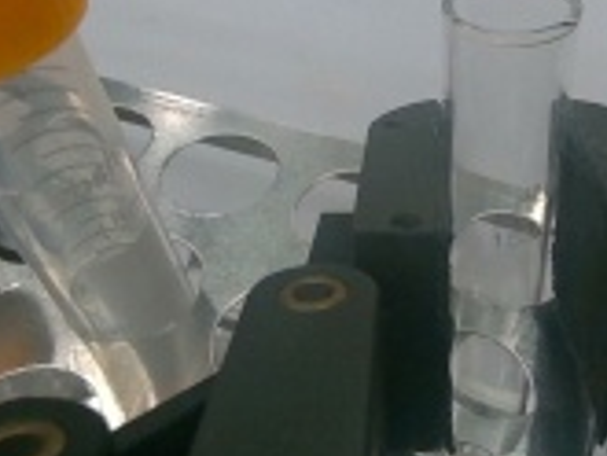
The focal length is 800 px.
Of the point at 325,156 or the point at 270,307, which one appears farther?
the point at 325,156

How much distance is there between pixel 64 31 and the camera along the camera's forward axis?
77 millimetres

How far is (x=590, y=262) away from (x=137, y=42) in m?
0.227

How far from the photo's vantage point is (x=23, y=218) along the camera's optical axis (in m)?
0.081

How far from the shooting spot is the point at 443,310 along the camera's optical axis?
0.259 ft

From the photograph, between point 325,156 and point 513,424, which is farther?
point 325,156

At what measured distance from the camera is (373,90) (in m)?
0.252

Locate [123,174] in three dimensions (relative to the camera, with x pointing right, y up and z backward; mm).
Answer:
(-17, 5, -83)

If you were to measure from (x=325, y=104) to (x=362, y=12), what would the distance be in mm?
51

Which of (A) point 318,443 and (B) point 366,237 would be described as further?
(B) point 366,237

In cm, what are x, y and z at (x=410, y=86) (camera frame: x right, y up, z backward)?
(3.4, 4.5, -25.2)

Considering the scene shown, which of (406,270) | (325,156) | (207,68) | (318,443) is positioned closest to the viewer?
(318,443)

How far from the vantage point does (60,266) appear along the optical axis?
8.5cm

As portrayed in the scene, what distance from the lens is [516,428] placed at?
0.269 ft

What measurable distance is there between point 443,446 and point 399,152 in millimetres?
33

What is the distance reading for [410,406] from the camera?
81mm

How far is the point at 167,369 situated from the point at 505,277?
0.039m

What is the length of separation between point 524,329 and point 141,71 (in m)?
0.205

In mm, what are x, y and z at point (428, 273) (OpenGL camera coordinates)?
(12, -4, -78)

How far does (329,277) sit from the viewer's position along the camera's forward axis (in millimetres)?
76

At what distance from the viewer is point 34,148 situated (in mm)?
75

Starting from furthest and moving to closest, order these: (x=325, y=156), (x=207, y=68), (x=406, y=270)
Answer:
(x=207, y=68) > (x=325, y=156) > (x=406, y=270)
